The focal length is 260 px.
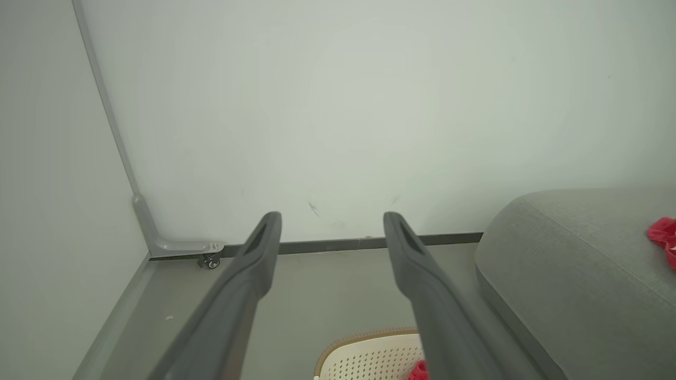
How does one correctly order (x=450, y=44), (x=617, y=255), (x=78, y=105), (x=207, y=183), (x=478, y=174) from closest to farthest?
(x=617, y=255) < (x=78, y=105) < (x=450, y=44) < (x=207, y=183) < (x=478, y=174)

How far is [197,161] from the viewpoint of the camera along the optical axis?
69.3 centimetres

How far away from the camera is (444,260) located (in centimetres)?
88.3

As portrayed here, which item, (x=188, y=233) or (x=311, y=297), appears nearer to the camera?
(x=311, y=297)

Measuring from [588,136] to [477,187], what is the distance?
15.96 inches

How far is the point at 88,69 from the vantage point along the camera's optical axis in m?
0.540

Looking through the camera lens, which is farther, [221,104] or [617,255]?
[221,104]

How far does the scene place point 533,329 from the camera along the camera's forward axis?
20.73 inches

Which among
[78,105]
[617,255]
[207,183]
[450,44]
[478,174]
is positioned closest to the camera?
[617,255]

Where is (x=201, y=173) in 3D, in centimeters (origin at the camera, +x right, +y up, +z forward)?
(-38.4, 8.1, 71.1)

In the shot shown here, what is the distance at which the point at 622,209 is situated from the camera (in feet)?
1.641

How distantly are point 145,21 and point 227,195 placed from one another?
0.452m

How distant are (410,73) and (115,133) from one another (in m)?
0.767

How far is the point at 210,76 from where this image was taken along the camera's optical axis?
60.7 centimetres

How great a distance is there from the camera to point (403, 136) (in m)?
0.741

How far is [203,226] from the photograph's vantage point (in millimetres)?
788

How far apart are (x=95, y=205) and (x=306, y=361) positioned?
1.934 ft

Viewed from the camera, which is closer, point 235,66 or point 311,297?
point 235,66

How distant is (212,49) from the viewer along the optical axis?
582mm

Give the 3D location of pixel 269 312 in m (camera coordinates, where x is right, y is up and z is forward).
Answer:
(-0.183, -0.293, 0.672)

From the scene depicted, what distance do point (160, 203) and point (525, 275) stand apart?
0.961m

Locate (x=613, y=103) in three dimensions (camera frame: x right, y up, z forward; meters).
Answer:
(0.886, 0.317, 0.766)

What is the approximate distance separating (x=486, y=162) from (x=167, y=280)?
3.430 ft
